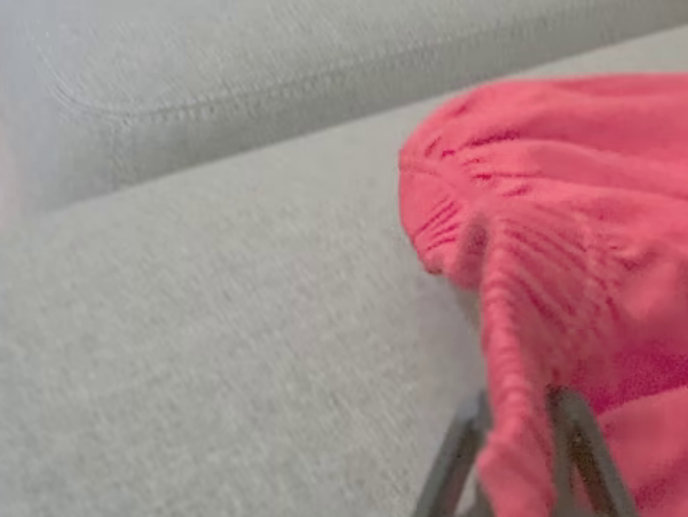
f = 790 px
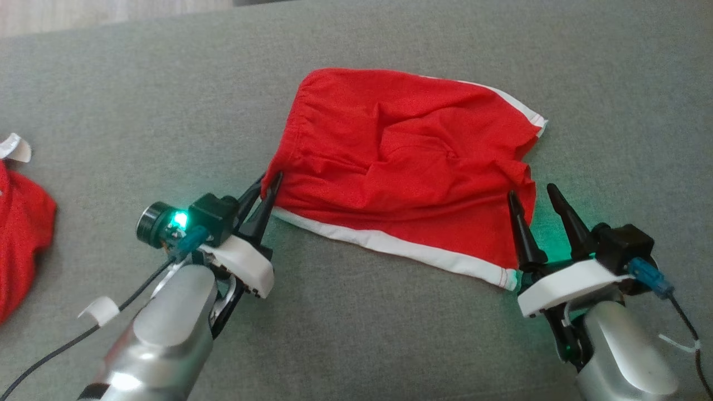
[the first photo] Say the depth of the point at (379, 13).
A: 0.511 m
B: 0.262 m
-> A: 0.511 m
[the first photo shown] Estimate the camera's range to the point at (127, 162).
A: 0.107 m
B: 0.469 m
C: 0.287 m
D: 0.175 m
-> B: 0.469 m
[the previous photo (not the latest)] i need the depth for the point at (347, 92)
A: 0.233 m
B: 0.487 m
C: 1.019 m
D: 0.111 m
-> B: 0.487 m
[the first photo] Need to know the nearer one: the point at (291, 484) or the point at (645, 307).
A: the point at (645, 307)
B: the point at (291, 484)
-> A: the point at (645, 307)
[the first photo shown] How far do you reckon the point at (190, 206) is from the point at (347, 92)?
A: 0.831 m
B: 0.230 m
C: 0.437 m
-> B: 0.230 m
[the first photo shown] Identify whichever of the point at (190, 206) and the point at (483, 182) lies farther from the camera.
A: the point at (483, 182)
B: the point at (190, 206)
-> B: the point at (190, 206)
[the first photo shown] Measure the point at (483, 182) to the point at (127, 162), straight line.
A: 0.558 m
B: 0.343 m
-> B: 0.343 m
